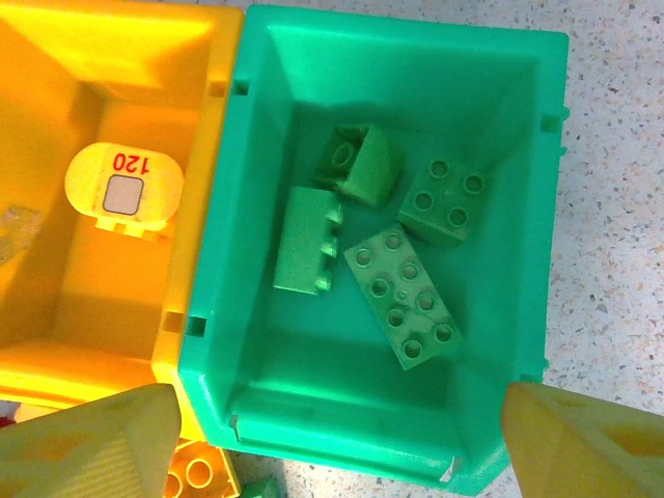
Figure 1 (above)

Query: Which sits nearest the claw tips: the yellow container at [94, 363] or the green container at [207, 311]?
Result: the green container
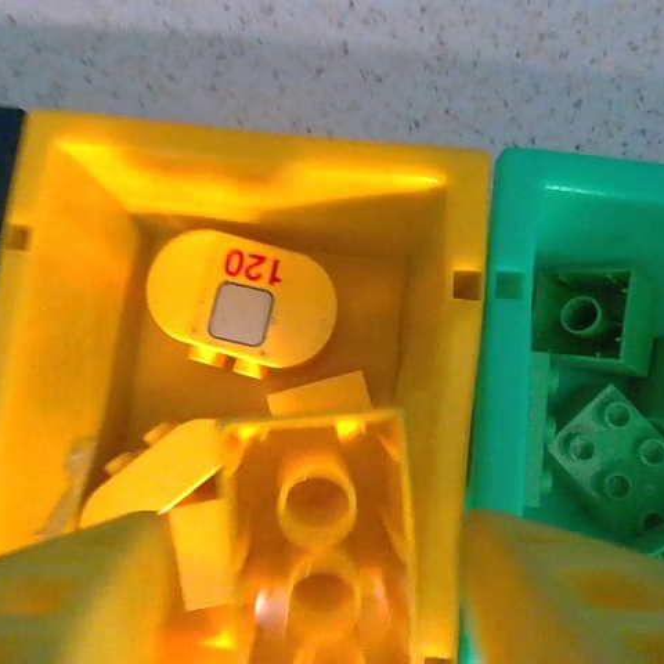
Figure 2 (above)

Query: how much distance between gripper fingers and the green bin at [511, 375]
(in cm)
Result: approx. 6.3 centimetres
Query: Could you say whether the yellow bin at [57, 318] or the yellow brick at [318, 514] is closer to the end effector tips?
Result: the yellow brick
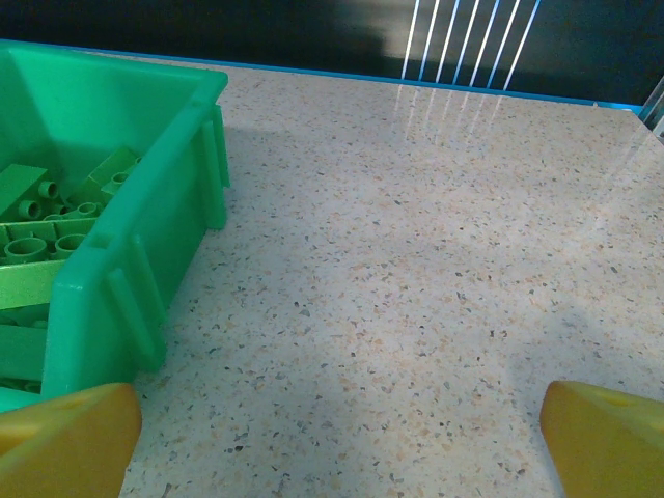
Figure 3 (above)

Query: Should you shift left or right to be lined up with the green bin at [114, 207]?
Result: left
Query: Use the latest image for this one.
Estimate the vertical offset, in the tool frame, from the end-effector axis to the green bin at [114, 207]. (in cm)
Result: up 2.6 centimetres
